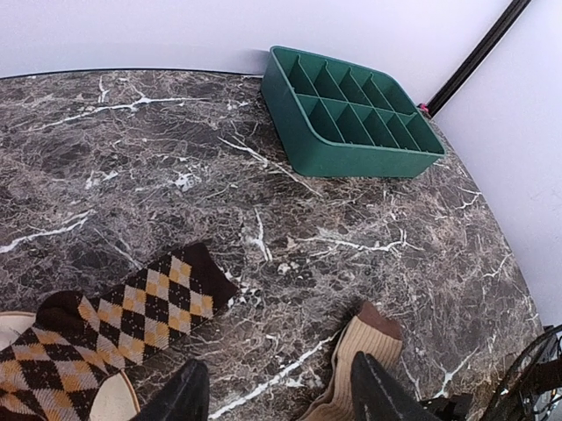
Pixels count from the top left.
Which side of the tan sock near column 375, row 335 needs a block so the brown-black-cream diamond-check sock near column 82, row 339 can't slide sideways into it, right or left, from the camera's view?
Left
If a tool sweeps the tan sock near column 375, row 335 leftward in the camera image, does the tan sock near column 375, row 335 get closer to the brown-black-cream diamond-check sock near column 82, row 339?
Yes
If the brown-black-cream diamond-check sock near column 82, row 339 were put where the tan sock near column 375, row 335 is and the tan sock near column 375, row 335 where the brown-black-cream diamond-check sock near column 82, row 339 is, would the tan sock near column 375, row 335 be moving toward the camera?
Yes
